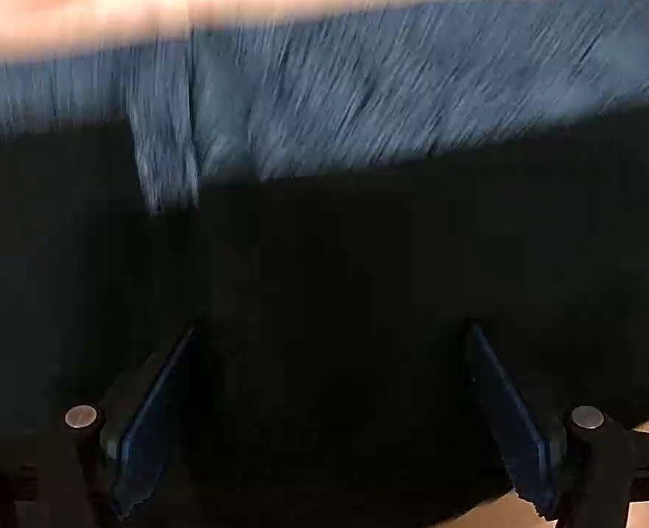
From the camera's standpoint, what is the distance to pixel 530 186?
13.9 cm

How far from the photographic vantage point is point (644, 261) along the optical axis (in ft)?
0.443

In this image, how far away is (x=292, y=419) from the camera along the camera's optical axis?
0.406ft

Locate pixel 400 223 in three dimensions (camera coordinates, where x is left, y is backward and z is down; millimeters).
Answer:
(-23, -135, -12)

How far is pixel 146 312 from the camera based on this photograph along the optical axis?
0.126 metres

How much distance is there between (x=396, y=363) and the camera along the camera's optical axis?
127 millimetres

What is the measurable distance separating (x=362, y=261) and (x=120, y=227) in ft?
0.247

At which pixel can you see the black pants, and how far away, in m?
(329,278), 0.131 m

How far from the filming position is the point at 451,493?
0.401ft

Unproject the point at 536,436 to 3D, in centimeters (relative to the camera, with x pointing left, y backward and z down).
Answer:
(-3.9, -7.4, 3.4)

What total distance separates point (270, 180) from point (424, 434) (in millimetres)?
90

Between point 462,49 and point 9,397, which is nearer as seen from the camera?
point 9,397

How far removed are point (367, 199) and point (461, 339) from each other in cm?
5.1

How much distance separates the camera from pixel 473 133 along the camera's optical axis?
14.1 centimetres

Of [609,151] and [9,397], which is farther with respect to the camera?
[609,151]

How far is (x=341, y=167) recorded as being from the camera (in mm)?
137

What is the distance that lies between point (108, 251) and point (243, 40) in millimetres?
83
